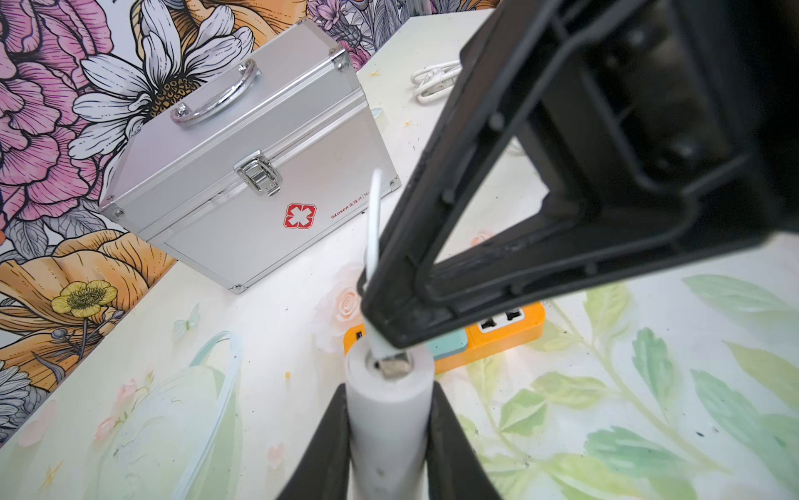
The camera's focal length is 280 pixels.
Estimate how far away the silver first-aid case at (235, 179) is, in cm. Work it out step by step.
Real size: about 24.7 cm
Endpoints: (145, 239), (364, 94)
Apparent size = sqrt((364 - 145)^2 + (239 - 94)^2) = 263 px
Depth = focal length * real size / apparent size = 280 * 24.7 / 263 = 26.3 cm
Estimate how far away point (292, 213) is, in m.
0.320
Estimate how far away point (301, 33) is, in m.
0.309
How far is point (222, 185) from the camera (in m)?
0.268
